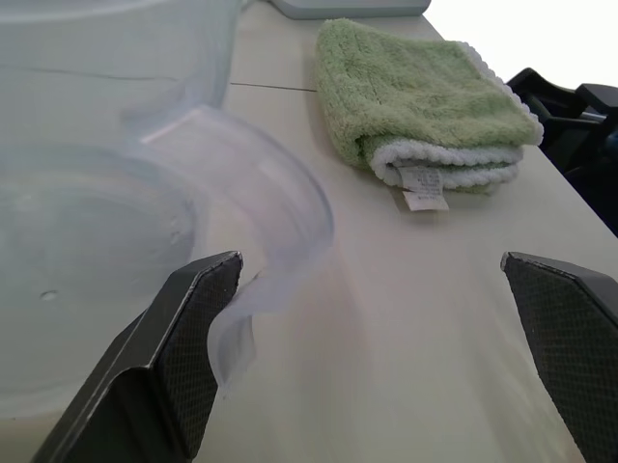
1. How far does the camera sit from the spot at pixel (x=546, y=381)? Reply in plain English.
About 0.079 m.
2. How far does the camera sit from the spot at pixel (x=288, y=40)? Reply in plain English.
About 0.292 m.
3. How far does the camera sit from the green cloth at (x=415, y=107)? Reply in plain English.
About 0.241 m.
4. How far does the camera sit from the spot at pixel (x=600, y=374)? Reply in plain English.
About 0.063 m.
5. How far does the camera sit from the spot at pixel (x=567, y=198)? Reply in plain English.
About 0.271 m.
